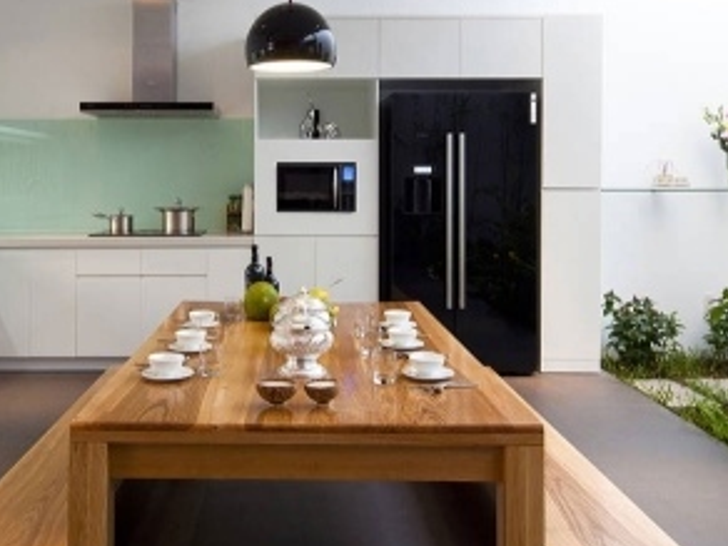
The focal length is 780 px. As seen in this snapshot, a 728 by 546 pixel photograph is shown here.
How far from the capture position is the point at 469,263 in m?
4.82

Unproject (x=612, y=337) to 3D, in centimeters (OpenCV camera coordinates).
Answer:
(160, 40, 533)

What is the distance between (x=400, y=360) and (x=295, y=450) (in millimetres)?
661

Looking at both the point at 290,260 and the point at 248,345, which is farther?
the point at 290,260

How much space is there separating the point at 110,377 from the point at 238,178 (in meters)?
3.15

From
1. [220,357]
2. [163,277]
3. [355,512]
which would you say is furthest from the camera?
[163,277]

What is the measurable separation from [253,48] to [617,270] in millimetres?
3642

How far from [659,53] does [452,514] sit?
12.2 feet

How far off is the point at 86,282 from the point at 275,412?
3197 mm

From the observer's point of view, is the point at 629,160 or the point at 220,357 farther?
the point at 629,160

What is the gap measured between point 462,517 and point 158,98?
3.22 m

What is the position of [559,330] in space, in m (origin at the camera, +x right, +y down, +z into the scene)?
(1.19, 0.34, 5.01)

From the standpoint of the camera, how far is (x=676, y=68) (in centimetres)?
532

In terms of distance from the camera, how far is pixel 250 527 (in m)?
2.81

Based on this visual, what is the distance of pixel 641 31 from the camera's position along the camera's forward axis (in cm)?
528

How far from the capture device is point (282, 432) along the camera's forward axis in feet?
5.85

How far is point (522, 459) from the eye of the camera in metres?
1.89

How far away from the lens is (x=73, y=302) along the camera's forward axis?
185 inches

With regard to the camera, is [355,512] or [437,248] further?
[437,248]

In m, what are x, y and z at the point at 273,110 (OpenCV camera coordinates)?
(-0.62, -1.10, 5.14)

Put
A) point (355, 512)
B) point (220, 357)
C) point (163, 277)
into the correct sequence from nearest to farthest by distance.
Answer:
point (220, 357) < point (355, 512) < point (163, 277)

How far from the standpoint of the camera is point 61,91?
5.01 metres

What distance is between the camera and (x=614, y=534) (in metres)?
2.10
